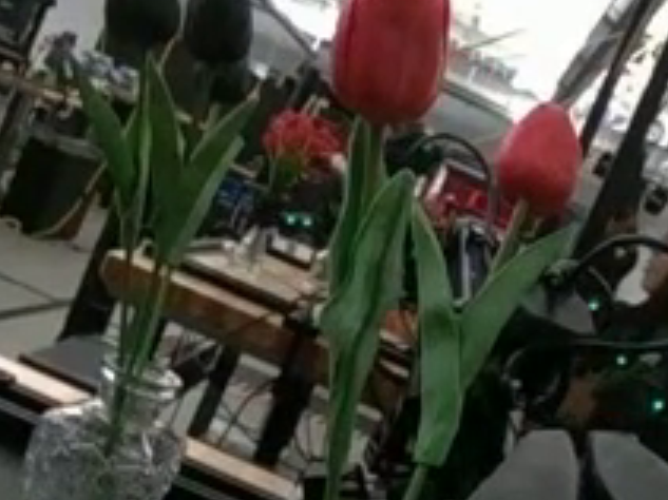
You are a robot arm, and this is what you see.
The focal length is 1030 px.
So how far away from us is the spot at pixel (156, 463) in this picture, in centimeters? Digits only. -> 59.2
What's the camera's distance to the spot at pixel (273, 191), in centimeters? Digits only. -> 236.8
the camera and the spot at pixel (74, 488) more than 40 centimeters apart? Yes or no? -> yes
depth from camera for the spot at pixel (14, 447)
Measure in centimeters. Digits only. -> 77.0
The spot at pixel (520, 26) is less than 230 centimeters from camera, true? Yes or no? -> no
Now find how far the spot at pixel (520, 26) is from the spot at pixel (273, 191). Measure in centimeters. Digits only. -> 333.7
